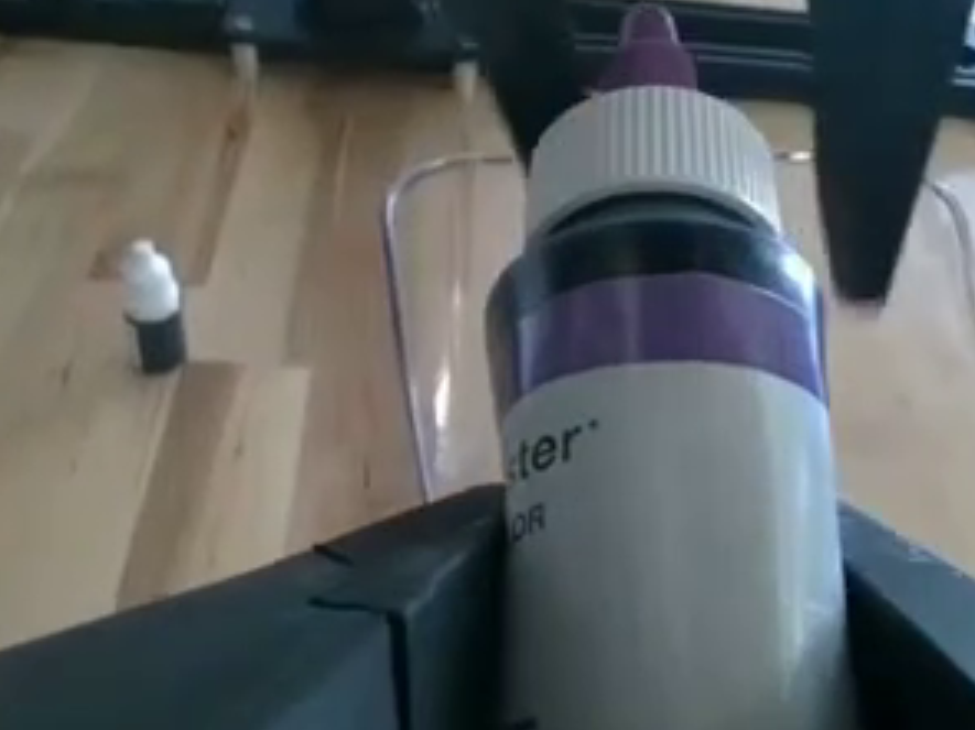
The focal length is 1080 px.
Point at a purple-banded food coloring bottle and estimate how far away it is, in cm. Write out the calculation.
Position in the image: (659, 381)
Edges: (508, 478), (835, 476)
Apparent size = √((835 - 508)² + (478 - 476)²) = 327 px
Actual size ≈ 2.7 cm
Depth = focal length · actual size / apparent size = 1080 · 2.7 / 327 = 8.9 cm
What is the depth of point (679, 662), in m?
0.078
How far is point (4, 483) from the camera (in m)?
0.326
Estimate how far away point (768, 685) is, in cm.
7.8
